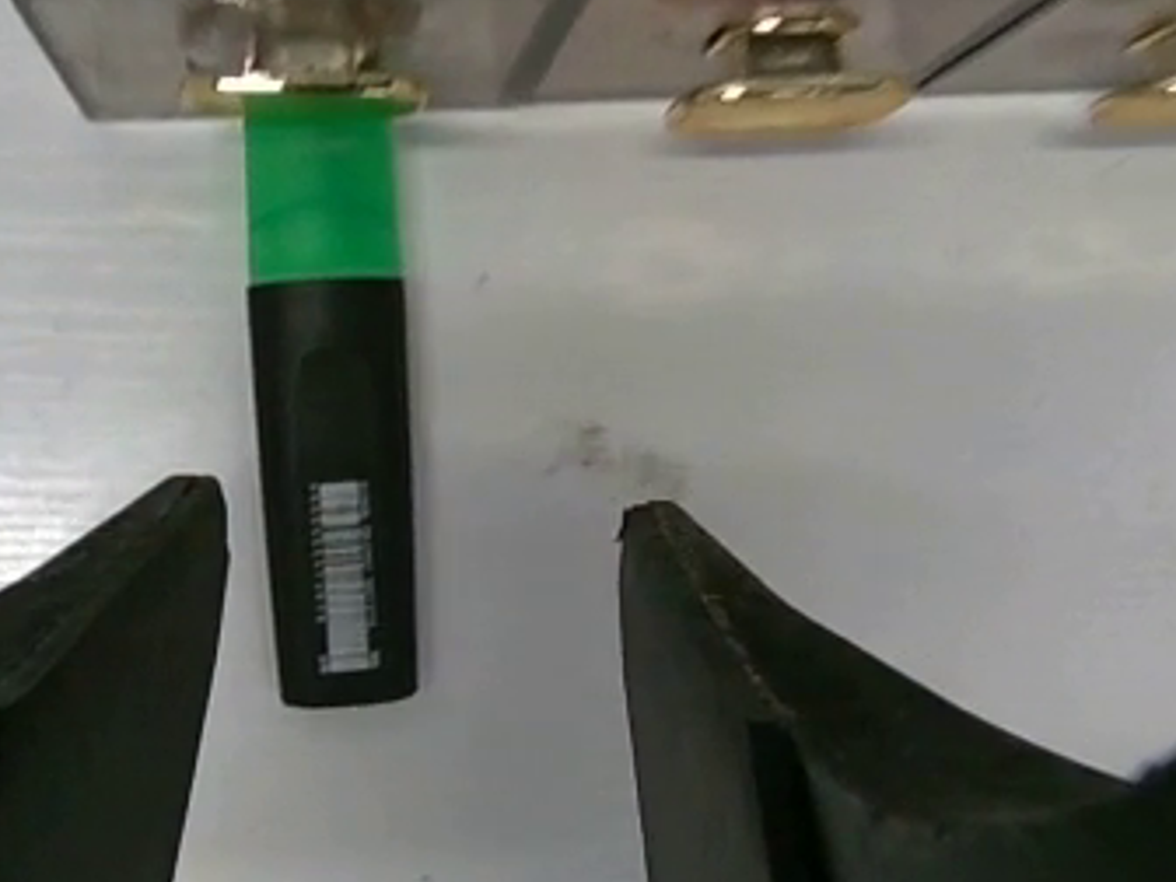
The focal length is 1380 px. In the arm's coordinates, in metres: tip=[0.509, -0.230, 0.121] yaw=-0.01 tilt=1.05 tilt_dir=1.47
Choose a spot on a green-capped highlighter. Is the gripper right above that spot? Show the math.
Green-capped highlighter: at (316, 148)
Going straight down, the gripper lands at: (356, 546)
Offset right in the picture ≈ -0.009 m
Offset up in the picture ≈ 0.068 m
Picture right, in the arm's axes = (cos(yaw), sin(yaw)) = (cos(-0.01), sin(-0.01)) = (1.000, -0.010)
Picture up, in the arm's axes = (-sin(yaw), cos(yaw)) = (0.010, 1.000)
Move = offset right × picture right + offset up × picture up = -0.009 × (1.000, -0.010) + 0.068 × (0.010, 1.000) = (-0.008, 0.068) m
New position = tip + move = (0.509, -0.230) + (-0.008, 0.068) = (0.501, -0.162) m
Distance to move = √((-0.008)² + 0.068²) = 0.068 m
Lined up (within 0.02 m)? 0.068 ≥ 0.02, so no
